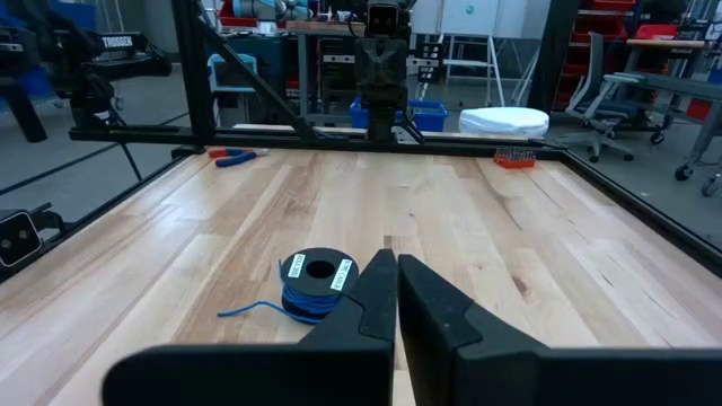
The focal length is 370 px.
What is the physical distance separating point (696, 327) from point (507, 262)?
164 mm

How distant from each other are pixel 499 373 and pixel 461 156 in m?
0.71

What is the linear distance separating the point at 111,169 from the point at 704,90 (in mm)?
4358

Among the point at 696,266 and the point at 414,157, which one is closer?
the point at 696,266

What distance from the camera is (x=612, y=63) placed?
11.665 ft

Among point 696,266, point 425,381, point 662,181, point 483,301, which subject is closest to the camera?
point 425,381

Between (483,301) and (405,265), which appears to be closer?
(405,265)

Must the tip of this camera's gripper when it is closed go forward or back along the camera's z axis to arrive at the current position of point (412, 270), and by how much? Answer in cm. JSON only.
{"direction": "back", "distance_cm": 1.7}

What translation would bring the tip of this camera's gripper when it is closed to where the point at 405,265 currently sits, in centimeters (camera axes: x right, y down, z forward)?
(0.1, -0.3, -1.5)

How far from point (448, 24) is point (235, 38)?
3092 mm

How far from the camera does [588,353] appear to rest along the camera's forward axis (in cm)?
3.6

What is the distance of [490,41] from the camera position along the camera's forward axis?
14.938ft

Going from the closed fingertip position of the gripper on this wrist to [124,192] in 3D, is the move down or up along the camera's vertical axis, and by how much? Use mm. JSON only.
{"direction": "up", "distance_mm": 37}

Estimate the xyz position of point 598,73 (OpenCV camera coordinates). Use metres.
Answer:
(2.024, -1.128, 3.107)

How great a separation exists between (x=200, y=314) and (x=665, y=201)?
119.35 inches

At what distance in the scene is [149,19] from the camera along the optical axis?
4.76m

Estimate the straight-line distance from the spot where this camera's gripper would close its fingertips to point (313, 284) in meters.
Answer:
0.20

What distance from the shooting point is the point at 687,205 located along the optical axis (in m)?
2.38

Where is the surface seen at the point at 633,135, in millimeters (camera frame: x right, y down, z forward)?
(2881, -737, 3850)

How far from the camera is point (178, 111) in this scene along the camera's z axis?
3858 millimetres

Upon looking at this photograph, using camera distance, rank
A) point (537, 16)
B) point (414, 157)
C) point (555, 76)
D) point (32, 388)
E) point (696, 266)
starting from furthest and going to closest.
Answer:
point (537, 16)
point (555, 76)
point (414, 157)
point (696, 266)
point (32, 388)

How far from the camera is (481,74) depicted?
4.98m

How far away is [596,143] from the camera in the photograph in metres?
3.23

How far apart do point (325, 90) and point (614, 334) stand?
3210 millimetres

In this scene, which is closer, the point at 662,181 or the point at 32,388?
the point at 32,388

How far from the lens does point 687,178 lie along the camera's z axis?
110.02 inches

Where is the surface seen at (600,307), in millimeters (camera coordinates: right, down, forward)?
(222, 95, 337)
